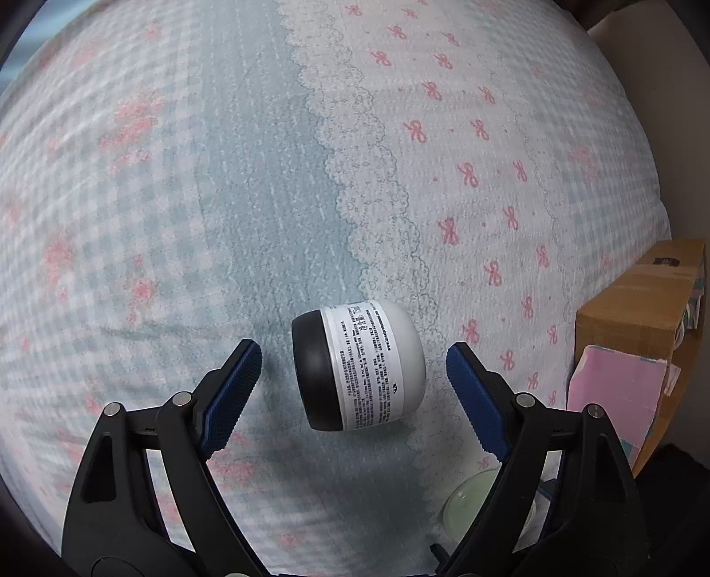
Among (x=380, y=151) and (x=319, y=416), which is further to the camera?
(x=380, y=151)

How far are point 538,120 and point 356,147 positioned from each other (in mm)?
200

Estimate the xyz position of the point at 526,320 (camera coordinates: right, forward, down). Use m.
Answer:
(0.124, 0.167, 0.032)

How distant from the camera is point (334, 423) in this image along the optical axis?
9.4 cm

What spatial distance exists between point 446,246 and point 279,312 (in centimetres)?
10.3

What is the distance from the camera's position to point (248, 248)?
13.5cm

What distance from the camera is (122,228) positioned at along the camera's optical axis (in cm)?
11.9

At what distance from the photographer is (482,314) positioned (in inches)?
6.30

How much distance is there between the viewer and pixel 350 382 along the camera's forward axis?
8.8 cm

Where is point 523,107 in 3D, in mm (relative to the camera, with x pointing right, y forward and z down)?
(164, 188, -164)

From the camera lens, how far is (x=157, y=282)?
12.3 centimetres

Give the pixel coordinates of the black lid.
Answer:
(318, 371)

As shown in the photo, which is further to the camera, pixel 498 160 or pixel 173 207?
pixel 498 160

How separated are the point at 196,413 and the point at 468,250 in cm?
16.2

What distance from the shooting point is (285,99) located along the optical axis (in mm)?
144

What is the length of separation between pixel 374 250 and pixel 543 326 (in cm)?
14.7

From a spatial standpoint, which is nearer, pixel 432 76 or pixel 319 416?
pixel 319 416

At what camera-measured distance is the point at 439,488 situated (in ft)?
0.494

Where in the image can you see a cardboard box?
(639,302)
